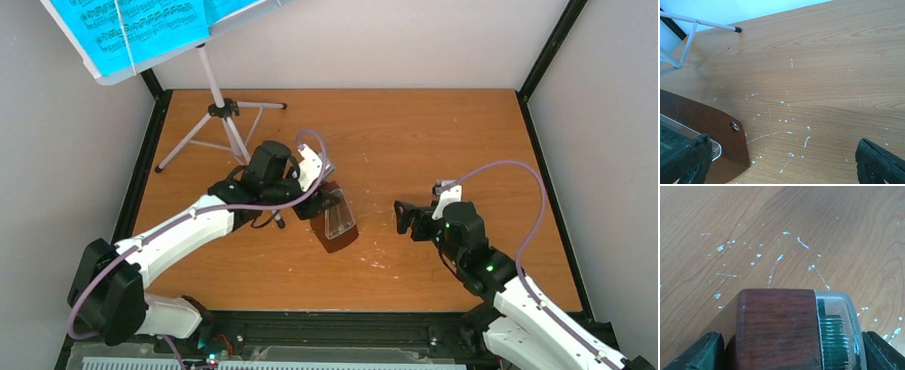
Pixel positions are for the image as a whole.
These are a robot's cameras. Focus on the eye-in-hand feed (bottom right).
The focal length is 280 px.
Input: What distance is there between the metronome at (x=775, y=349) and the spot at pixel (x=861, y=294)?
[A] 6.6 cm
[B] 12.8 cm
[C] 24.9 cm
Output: C
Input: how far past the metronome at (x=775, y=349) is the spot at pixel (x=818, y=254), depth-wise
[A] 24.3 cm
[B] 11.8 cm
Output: A
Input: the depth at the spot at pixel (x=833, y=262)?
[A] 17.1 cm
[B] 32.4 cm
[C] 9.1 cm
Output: B
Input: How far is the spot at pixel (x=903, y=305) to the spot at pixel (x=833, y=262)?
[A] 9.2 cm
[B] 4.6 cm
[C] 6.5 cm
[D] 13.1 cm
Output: A
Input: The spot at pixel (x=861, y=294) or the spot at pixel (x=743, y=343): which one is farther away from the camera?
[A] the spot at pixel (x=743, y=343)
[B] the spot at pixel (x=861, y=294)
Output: B
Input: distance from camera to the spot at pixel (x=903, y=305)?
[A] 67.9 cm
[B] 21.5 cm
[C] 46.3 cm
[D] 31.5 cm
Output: D
